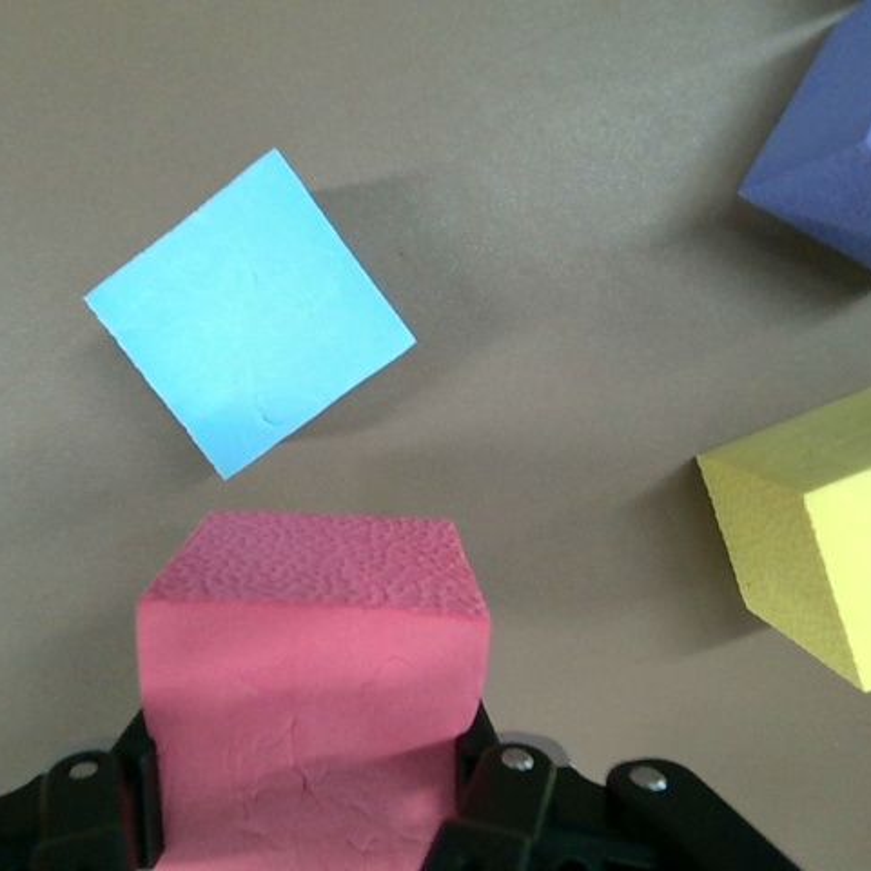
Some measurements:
Question: Which direction should a lid resting on the pink block at (313, 645) be shifted in the image to cover the yellow block at (824, 498) instead, left or right? Answer in JSON.
Answer: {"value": "right"}

Question: In a camera coordinate system whose z axis points into the scene, would the yellow block at (824, 498) sit at a higher z than the pink block at (313, 645)? Answer in JSON.
Answer: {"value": "yes"}

Question: After spinning the image a half circle, would the blue block at (247, 316) lie left or right of centre? Answer in JSON.
Answer: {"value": "right"}

Question: Which way, leftward or rightward in the camera's view, must the blue block at (247, 316) be slid to knock into the yellow block at (824, 498)? Answer in JSON.
Answer: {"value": "rightward"}

